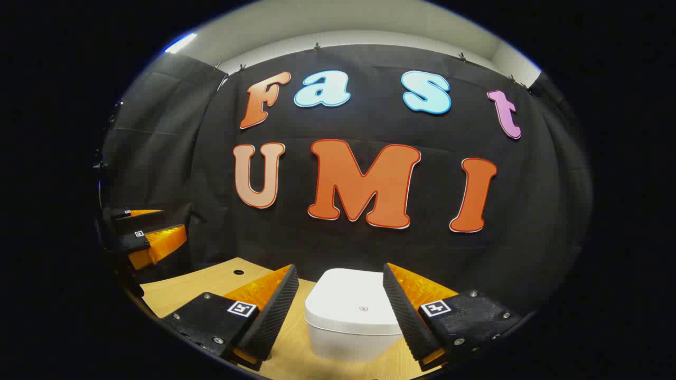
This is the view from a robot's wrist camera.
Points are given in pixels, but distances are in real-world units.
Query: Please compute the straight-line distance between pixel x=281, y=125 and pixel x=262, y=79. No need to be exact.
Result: Straight line: 0.37 meters.
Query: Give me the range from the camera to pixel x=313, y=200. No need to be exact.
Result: Somewhere near 0.56 meters.
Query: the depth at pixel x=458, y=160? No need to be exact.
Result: 0.42 meters or so.
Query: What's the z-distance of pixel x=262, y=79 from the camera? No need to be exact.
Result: 0.56 meters, roughly.
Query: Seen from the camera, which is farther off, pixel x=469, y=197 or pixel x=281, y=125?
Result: My answer is pixel x=281, y=125.
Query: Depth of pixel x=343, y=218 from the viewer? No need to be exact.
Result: It's 0.54 meters away.
